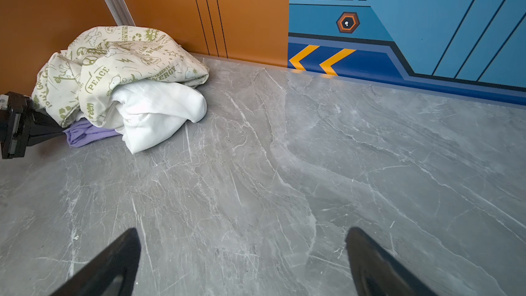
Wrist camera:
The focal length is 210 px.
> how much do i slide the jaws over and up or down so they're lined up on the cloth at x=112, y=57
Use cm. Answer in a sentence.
That's 25.3 cm to the left and 0.4 cm up.
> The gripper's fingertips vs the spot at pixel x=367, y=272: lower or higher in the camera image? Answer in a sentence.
The gripper's fingertips are higher in the camera image.
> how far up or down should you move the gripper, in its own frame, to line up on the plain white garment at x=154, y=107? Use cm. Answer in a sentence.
The up/down offset of the plain white garment at x=154, y=107 from the tool axis, in the tool frame, is 7.7 cm down.
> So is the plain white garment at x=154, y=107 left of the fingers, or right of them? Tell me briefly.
Should be left.
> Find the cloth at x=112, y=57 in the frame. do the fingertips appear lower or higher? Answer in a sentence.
The fingertips are lower in the frame.
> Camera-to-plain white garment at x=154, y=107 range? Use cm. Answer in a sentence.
The camera is 40.7 cm from the plain white garment at x=154, y=107.
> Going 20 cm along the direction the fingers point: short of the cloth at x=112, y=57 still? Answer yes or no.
yes
